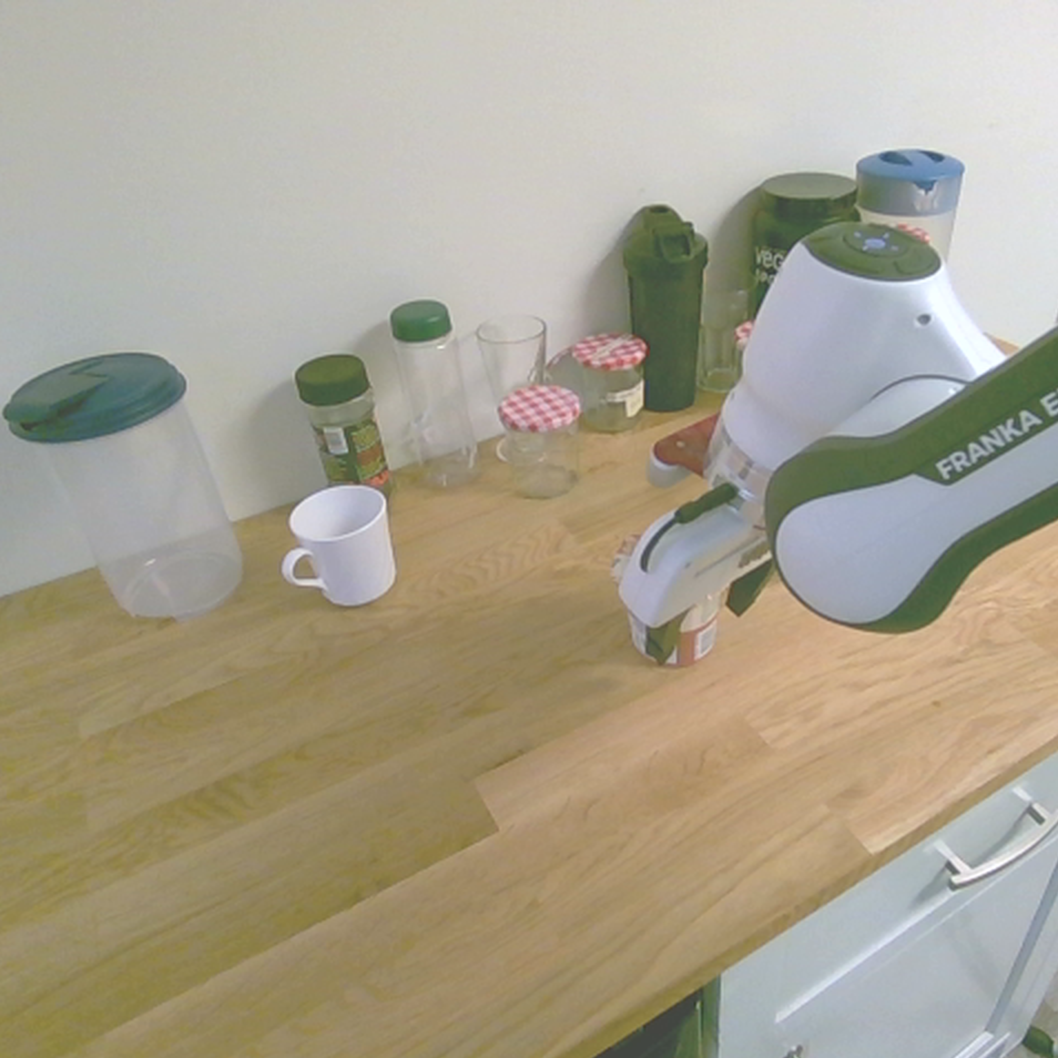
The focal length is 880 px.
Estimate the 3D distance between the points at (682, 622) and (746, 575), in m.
0.089
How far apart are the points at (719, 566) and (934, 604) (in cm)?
20.3
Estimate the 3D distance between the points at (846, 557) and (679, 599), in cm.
19.3
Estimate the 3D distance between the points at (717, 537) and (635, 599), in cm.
6.8
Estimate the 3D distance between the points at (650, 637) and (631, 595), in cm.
10.8
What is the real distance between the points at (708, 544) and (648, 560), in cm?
3.8
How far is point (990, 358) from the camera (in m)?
0.438
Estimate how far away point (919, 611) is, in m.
0.387
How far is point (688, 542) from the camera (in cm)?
52.8
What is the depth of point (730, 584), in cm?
71.0
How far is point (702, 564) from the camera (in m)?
0.555
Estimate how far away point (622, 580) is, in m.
0.565
